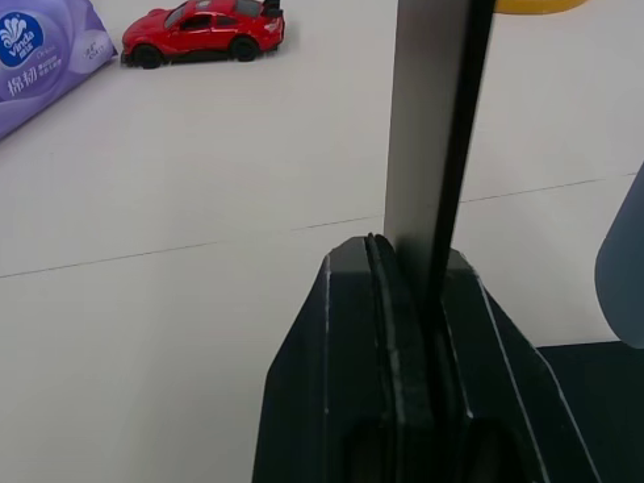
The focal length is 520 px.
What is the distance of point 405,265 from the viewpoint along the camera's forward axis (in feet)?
0.257

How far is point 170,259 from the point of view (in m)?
0.201

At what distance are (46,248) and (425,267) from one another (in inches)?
7.53

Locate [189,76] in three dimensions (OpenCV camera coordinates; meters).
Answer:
(-0.077, -0.096, 0.299)

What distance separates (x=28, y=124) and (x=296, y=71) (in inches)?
5.78

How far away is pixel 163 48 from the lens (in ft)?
1.001

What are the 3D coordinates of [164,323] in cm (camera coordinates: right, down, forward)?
(-5.4, 2.8, 18.1)

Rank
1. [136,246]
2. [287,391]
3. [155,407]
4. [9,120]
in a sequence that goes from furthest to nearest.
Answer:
[9,120] → [136,246] → [155,407] → [287,391]

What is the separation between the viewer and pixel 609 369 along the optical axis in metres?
0.147

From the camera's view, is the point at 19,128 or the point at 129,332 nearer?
the point at 129,332

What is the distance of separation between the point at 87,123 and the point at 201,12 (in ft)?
0.308

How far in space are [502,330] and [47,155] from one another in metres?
0.253

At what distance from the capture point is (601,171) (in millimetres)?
211

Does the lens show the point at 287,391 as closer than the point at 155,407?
Yes

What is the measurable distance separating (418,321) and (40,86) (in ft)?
0.916

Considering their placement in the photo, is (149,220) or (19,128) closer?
(149,220)

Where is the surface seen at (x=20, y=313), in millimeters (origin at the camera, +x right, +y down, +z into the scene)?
(-108, 26, 190)

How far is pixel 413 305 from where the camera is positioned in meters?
0.070

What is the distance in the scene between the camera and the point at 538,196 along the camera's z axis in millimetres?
205

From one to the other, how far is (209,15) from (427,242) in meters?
0.283

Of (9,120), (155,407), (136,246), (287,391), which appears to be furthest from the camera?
(9,120)

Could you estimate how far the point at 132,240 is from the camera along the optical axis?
211 millimetres

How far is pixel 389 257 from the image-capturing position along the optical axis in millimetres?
80
